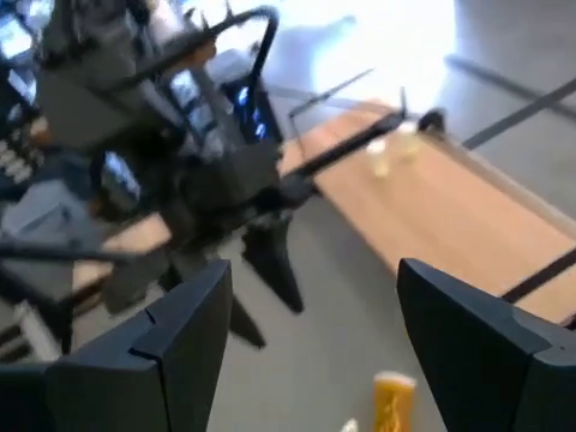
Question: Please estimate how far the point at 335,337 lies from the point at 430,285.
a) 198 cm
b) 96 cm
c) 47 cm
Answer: c)

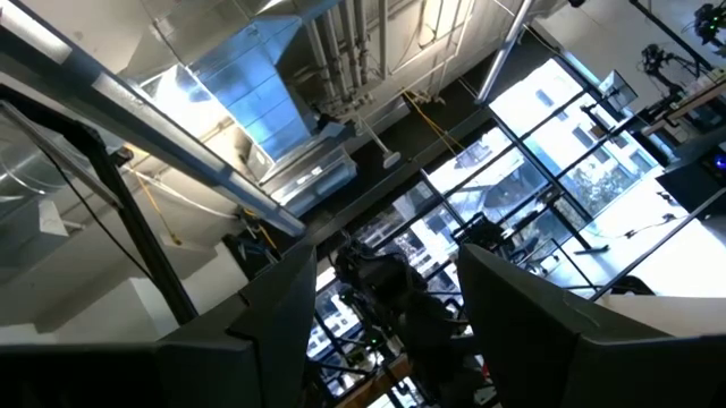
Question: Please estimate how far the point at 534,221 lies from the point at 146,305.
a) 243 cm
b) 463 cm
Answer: b)

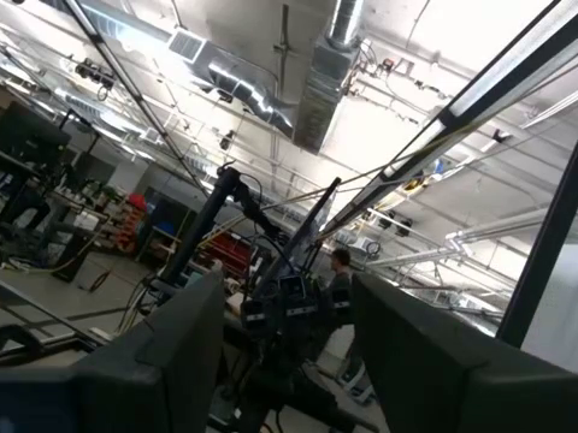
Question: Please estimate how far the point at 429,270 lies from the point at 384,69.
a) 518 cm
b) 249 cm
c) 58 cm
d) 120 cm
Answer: b)

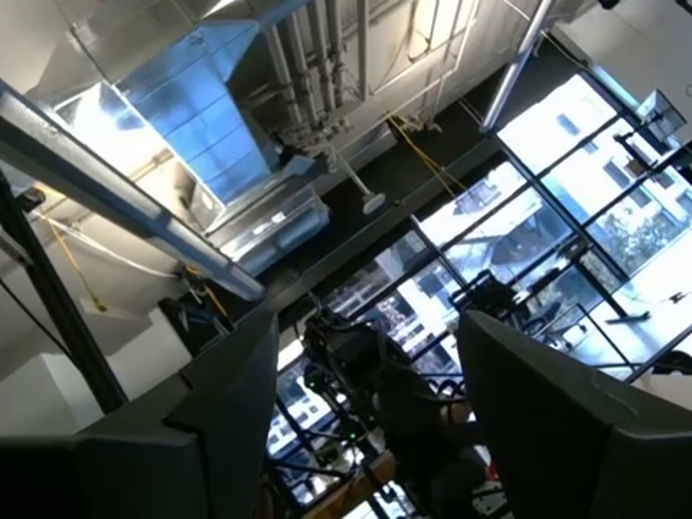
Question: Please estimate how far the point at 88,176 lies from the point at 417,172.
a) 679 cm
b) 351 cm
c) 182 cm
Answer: b)

